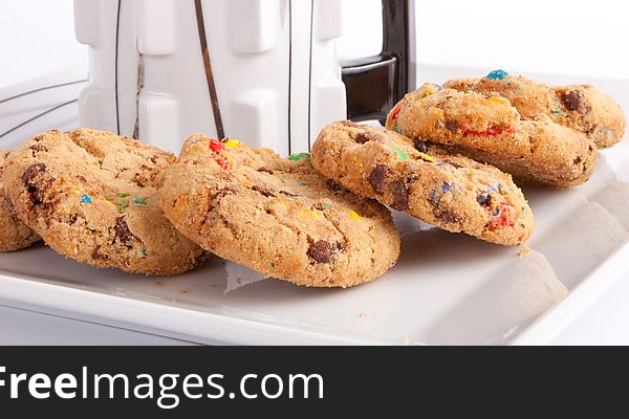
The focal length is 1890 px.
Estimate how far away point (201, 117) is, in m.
0.585
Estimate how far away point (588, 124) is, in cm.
58.5
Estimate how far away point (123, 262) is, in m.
0.500
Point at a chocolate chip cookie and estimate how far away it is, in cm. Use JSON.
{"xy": [276, 215], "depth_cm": 49.9}
